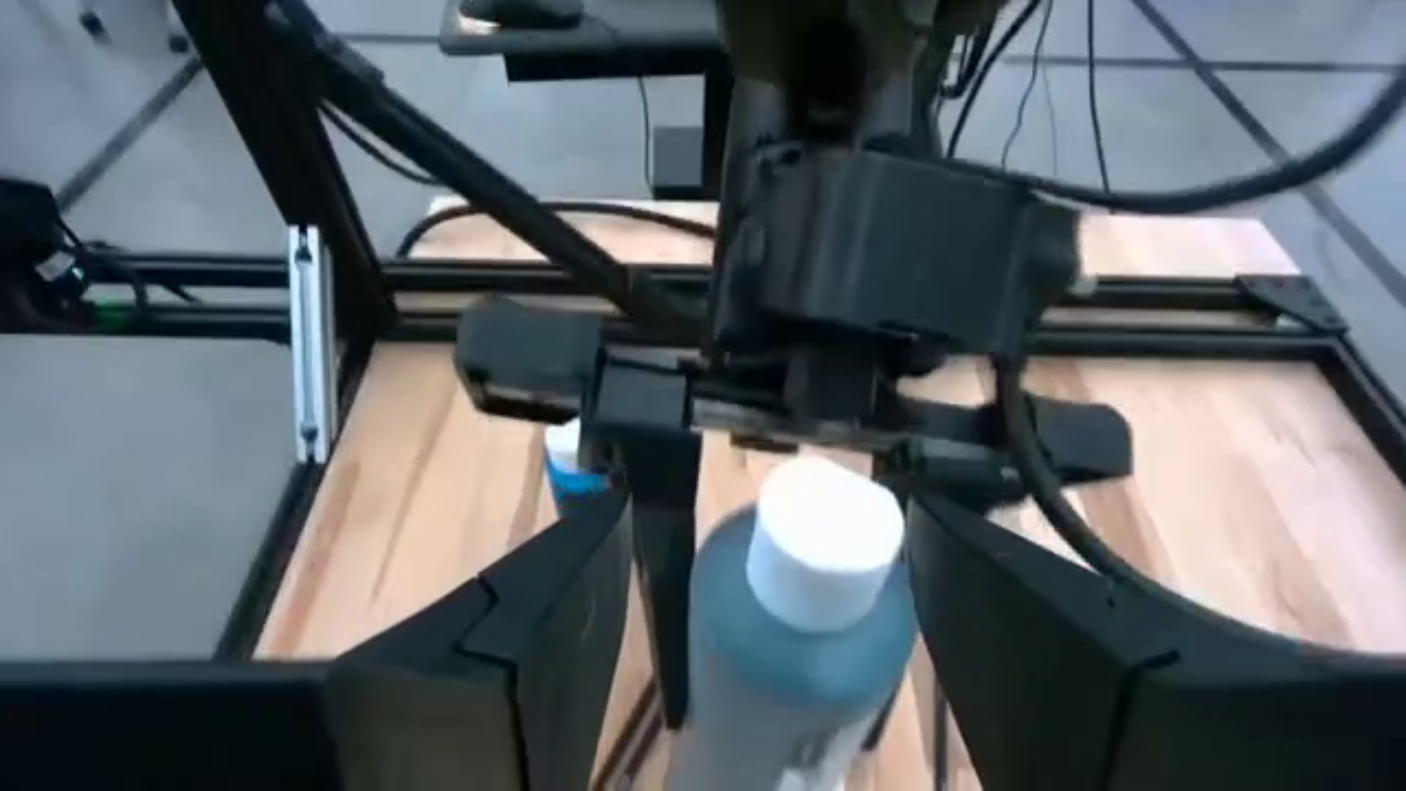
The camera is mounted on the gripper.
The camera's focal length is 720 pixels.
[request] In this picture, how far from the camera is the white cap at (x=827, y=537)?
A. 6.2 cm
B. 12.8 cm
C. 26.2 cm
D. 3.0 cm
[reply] B. 12.8 cm
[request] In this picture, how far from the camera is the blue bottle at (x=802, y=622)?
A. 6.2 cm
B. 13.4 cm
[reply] B. 13.4 cm
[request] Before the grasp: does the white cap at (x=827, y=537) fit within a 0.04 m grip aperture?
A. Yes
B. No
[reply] A. Yes
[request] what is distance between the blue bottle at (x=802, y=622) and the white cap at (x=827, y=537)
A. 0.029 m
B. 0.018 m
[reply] B. 0.018 m
